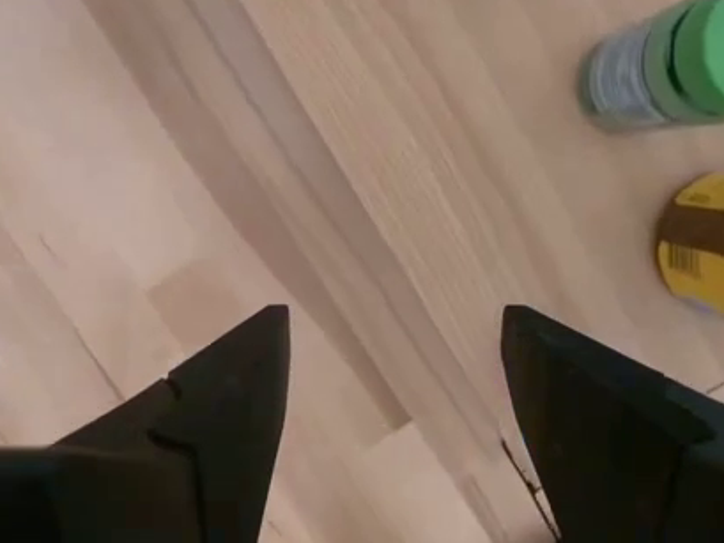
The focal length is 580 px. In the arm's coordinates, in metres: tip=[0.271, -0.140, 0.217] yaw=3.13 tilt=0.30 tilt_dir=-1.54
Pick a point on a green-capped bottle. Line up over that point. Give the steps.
Green-capped bottle: pixel (707, 57)
Spot straight below the gripper: (369, 237)
Error right in the picture ≈ 0.109 m
Error up in the picture ≈ 0.071 m
Picture right, in the arm's axes = (cos(yaw), sin(yaw)) = (cos(3.13), sin(3.13)) = (-1.000, 0.012)
Picture up, in the arm's axes = (-sin(yaw), cos(yaw)) = (-0.012, -1.000)
Move = error right × picture right + error up × picture up = 0.109 × (-1.000, 0.012) + 0.071 × (-0.012, -1.000) = (-0.110, -0.070) m
Target = tip + move = (0.271, -0.140) + (-0.110, -0.070) = (0.161, -0.210) m
Distance to move = √((-0.110)² + (-0.070)²) = 0.130 m
Lined up already (within 0.02 m)? 0.130 ≥ 0.02, so no
